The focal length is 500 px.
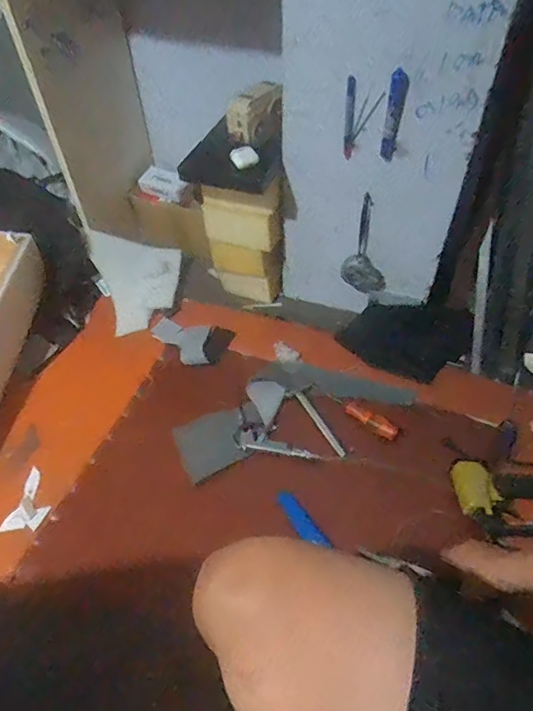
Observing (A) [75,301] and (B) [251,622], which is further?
(A) [75,301]

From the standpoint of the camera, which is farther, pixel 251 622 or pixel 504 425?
pixel 504 425

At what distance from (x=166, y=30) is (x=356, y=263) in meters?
0.585

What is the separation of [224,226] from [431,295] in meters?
0.451

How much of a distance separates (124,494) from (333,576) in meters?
0.527

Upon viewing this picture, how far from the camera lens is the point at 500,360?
3.436ft

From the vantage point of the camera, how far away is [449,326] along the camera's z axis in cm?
105.6

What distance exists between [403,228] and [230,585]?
738 mm

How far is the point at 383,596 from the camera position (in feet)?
1.396

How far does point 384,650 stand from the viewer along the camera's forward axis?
0.402m

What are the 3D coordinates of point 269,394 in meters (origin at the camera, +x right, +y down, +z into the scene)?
(0.006, 0.074, 0.948)

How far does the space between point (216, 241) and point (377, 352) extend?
458 mm

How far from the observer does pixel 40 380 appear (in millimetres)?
1023

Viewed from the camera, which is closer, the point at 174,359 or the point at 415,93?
the point at 415,93

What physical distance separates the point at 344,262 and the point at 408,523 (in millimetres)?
508

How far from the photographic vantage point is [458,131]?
0.787m

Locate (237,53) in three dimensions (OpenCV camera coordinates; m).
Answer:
(-0.053, -0.548, 0.901)

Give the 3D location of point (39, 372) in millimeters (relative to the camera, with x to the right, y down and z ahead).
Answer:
(-492, 37, 1074)

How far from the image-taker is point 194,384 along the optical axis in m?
0.986

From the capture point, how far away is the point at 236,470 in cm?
88.7

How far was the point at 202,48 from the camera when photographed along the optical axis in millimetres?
946

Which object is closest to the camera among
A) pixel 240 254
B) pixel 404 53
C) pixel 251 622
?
pixel 251 622

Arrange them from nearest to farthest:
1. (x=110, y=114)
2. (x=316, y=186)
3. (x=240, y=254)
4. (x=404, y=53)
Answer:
1. (x=404, y=53)
2. (x=316, y=186)
3. (x=240, y=254)
4. (x=110, y=114)
